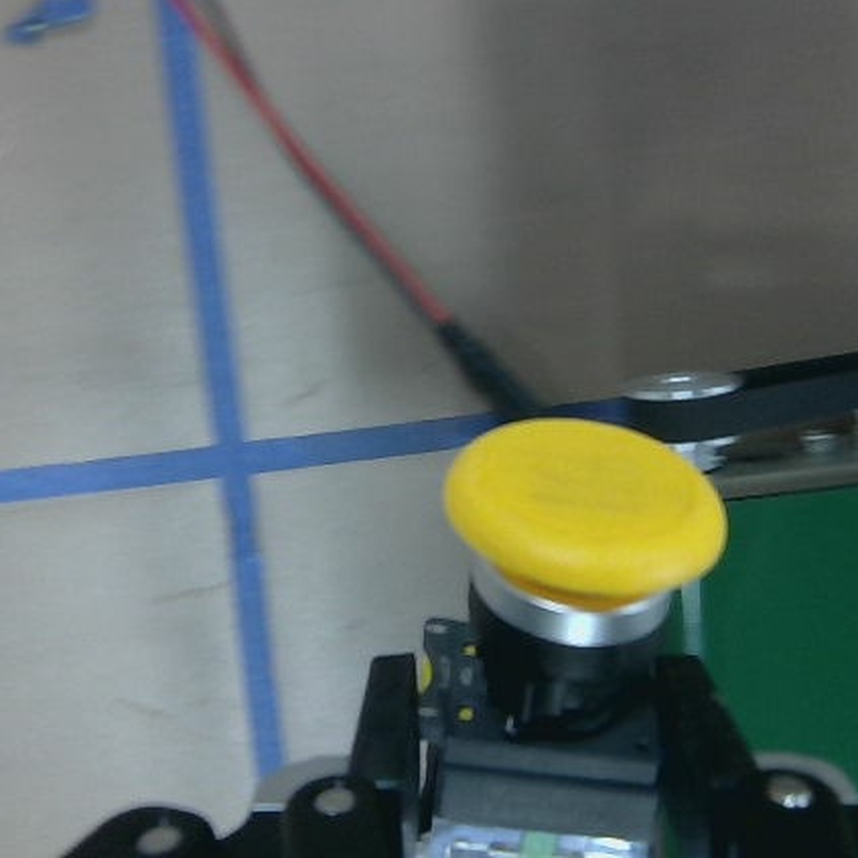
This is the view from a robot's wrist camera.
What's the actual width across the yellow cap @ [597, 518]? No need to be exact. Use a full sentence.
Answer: The true width of the yellow cap @ [597, 518] is 4 cm.
